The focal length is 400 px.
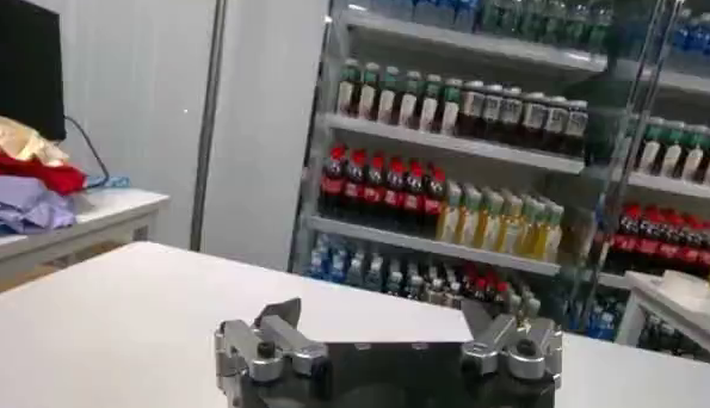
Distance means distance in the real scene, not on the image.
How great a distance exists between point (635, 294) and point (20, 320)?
1.424 meters

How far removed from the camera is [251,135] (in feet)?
6.498

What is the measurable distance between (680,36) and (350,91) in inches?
43.90

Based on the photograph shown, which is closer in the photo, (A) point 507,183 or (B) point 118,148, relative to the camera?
(A) point 507,183

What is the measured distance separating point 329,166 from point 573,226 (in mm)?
862

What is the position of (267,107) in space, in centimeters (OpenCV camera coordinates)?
(-42.8, -47.2, 195.2)

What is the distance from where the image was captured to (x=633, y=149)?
116.6 cm

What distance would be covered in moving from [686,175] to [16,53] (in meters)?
1.956

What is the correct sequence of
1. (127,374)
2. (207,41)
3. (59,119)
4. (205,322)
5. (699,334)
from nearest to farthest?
(127,374), (205,322), (699,334), (59,119), (207,41)

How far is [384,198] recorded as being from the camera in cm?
137.4

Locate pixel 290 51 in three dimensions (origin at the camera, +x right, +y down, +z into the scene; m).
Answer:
(-0.309, -0.730, 1.905)

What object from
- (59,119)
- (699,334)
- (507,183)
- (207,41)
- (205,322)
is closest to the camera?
(205,322)

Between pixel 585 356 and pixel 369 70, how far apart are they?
3.553 feet

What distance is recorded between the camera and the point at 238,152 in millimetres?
2000

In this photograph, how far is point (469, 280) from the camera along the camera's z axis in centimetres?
144.0

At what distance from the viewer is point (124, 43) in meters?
1.979

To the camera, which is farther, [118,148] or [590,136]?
[118,148]

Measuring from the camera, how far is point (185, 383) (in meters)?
0.379

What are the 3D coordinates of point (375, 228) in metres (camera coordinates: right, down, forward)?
(0.070, 0.085, 1.357)

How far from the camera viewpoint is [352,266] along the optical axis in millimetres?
1398

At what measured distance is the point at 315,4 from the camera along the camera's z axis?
1.860 m

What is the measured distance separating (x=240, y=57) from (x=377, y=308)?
1.693 metres

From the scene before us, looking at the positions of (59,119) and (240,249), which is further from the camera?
(240,249)
